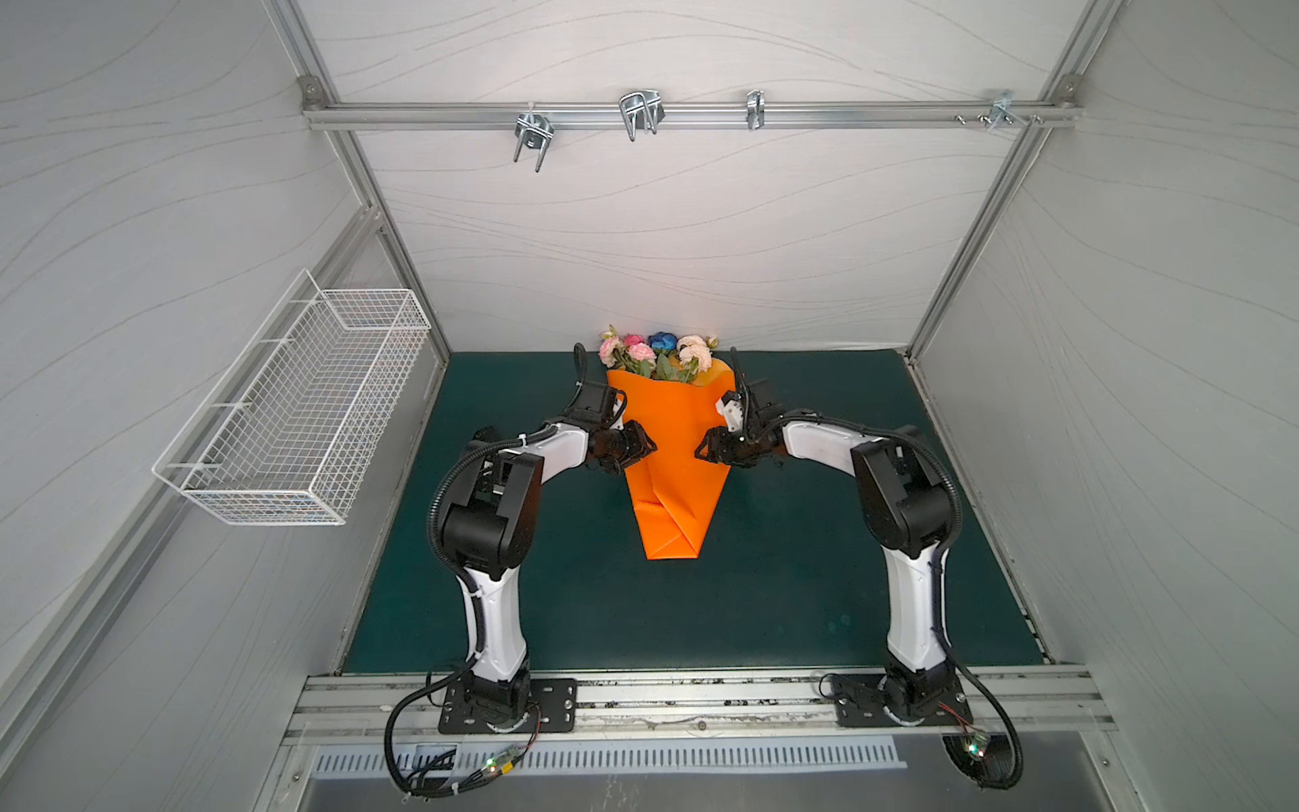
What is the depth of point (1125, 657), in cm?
72.5
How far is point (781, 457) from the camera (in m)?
0.781
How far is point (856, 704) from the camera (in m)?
0.749
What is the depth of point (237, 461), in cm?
61.7
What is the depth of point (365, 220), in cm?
91.0
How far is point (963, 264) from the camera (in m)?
1.058
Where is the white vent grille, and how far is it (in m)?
(500, 760), 0.694 m
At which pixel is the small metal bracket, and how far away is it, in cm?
(754, 114), 80.1 cm
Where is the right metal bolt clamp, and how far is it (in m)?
(1000, 109), 0.784 m
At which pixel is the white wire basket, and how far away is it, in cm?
(293, 432), 69.6 cm
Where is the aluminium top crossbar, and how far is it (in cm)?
(319, 116), 79.1 cm
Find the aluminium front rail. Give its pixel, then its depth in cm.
(327, 706), 76.3 cm
